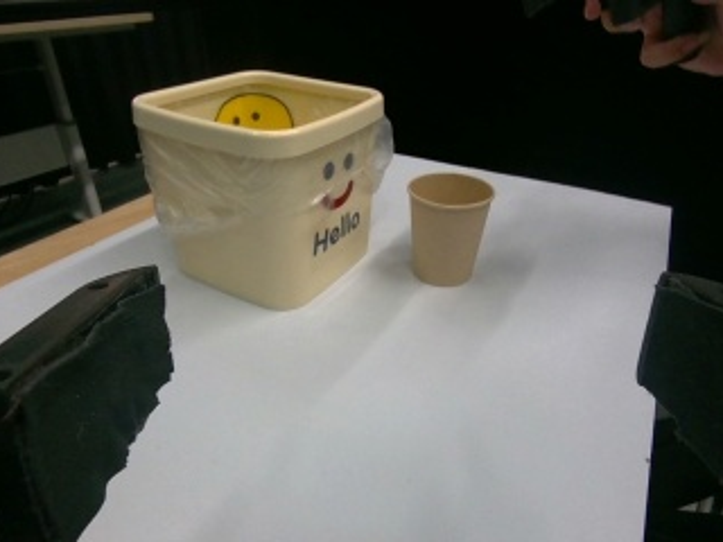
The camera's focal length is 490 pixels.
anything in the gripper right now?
No, it's empty.

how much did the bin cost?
Can't tell from the photo.

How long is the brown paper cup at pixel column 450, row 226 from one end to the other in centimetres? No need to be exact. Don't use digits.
Ten centimetres.

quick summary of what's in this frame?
A cream square bin with a smiley face and a plastic liner stands next to a brown paper cup on a white surface, with dark gripper jaws at both sides.

